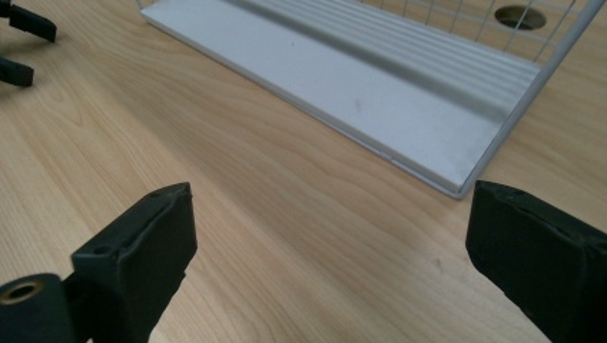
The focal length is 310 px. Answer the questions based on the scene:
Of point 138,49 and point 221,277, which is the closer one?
point 221,277

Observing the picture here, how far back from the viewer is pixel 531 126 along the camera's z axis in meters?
0.263

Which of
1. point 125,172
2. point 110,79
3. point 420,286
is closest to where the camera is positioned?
point 420,286

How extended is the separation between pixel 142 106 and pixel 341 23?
0.222 meters

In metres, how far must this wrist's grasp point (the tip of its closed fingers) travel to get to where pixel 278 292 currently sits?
0.112

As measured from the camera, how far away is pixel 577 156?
0.242 m

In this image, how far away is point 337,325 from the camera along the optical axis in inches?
7.22

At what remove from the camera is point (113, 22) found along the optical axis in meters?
0.398

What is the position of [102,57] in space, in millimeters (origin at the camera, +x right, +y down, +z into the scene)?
(-231, -131, 355)

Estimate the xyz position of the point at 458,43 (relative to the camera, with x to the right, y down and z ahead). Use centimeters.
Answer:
(15.3, -12.6, 30.4)

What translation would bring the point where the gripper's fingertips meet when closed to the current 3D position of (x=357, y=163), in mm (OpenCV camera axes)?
(34, -13, 134)

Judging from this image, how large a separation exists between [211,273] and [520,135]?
0.877 ft

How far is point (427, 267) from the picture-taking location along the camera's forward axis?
0.655 feet

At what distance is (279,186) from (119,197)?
12.7 cm

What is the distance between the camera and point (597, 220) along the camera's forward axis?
0.701 feet

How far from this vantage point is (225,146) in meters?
0.265

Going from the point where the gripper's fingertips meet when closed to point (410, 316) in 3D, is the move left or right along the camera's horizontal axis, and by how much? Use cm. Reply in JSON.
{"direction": "right", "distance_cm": 5.5}

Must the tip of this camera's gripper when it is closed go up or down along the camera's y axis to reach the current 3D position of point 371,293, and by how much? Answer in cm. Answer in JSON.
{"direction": "down", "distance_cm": 7.0}

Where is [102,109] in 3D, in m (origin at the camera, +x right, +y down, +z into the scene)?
(-0.198, -0.061, 0.305)

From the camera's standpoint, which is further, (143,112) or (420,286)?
(143,112)

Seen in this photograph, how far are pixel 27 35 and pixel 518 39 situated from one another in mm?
585

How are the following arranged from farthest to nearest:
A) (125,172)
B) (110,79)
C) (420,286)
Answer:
(110,79) → (125,172) → (420,286)

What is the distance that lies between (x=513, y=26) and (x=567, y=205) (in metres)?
0.237

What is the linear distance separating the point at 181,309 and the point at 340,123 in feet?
0.583

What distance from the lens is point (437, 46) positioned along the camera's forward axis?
0.303 meters

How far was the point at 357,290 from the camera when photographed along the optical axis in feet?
0.637

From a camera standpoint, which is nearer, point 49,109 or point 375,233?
point 375,233
